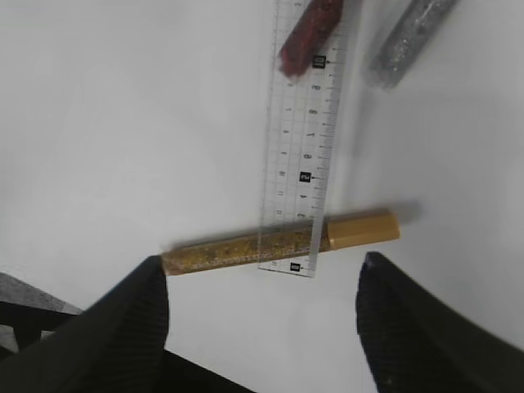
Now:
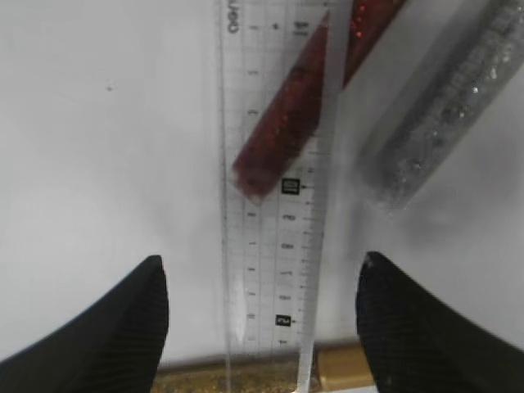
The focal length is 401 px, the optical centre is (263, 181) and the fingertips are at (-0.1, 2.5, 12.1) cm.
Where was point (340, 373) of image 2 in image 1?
[345, 234]
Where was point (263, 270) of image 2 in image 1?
[294, 132]
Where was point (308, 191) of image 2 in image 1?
[331, 65]
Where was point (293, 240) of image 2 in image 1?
[318, 106]
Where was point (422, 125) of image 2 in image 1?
[410, 16]
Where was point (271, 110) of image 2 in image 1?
[310, 4]
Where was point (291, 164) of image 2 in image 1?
[320, 47]
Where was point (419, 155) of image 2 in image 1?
[408, 39]
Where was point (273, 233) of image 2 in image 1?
[304, 101]
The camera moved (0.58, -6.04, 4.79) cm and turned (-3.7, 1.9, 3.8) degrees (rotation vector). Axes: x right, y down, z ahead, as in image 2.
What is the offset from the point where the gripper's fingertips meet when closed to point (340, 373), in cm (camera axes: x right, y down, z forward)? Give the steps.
Match in image 1: (345, 234)
Lens distortion: small
Corrected for the turn = (345, 234) rotated by (3.7, -1.9, -3.8) degrees = (333, 203)
Disparity in y = 203 − 373 = -170 px
Pixels from centre = 203 − 181 = 22 px
Depth = (focal length × move down − pixels from centre × move ahead) / disparity = (401 × (-6.04) − 22 × 4.79) / (-170) = (-2422.04 − 105.38) / (-170) = -2527.42 / (-170) = 14.9 cm
Right of the camera = (x − centre x) × depth / focal length = (340 − 263) × 14.9 / 401 = 2.9 cm
Down from the camera = (y − centre y) × depth / focal length = (373 − 181) × 14.9 / 401 = 7.1 cm
Offset = (right, down, depth) − fingertips = (2.9, 7.1, 14.9) − (-0.1, 2.5, 12.1) = (3.0, 4.6, 2.8) cm
Between the fingers? no
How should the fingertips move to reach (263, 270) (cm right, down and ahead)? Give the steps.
Match in image 1: (294, 132)
Lens distortion: small
Corrected for the turn = (294, 132) rotated by (3.7, -1.9, -3.8) degrees = (277, 104)
Disparity in y = 104 − 270 = -166 px
Pixels from centre = 104 − 181 = -77 px
Depth = (focal length × move down − pixels from centre × move ahead) / disparity = (401 × (-6.04) − (-77) × 4.79) / (-166) = (-2422.04 − (-368.83)) / (-166) = -2053.21 / (-166) = 12.4 cm
Right of the camera = (x − centre x) × depth / focal length = (263 − 263) × 12.4 / 401 = 0.0 cm
Down from the camera = (y − centre y) × depth / focal length = (270 − 181) × 12.4 / 401 = 2.8 cm
Offset = (right, down, depth) − fingertips = (0.0, 2.8, 12.4) − (-0.1, 2.5, 12.1) = (0.1, 0.3, 0.3) cm
Between the fingers? yes
